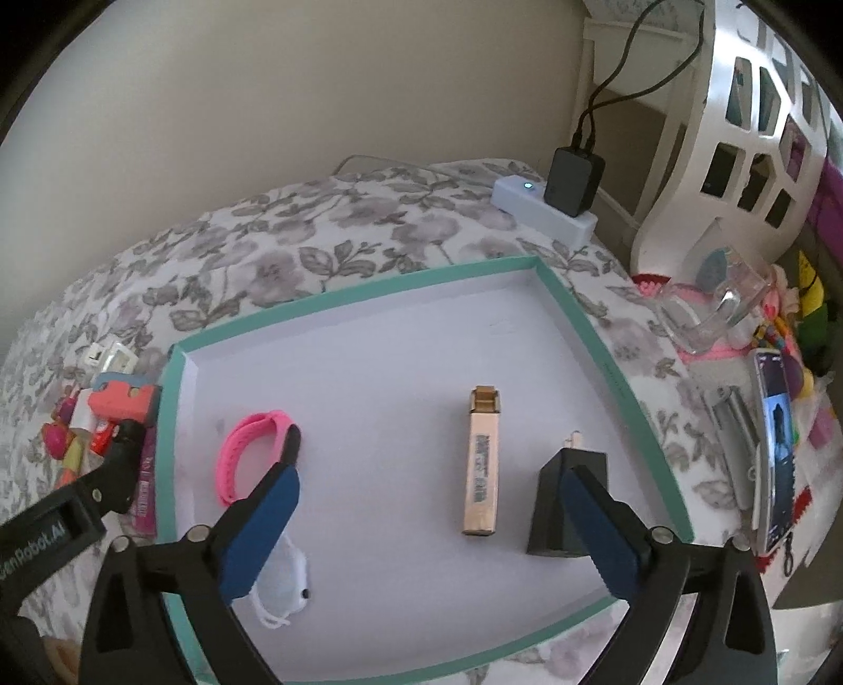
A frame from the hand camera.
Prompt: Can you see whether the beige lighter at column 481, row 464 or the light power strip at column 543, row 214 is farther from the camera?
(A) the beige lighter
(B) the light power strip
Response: B

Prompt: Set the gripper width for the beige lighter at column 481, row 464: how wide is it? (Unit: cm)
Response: 1.6 centimetres.

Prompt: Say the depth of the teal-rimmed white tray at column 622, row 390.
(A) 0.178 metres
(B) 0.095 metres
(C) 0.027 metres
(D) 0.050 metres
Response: A

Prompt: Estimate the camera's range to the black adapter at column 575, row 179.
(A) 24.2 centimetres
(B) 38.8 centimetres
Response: A

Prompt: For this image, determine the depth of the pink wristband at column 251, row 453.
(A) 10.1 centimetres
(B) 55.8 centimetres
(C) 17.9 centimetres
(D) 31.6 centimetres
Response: C

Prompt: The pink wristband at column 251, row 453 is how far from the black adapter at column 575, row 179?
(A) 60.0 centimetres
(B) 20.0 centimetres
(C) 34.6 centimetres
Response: C

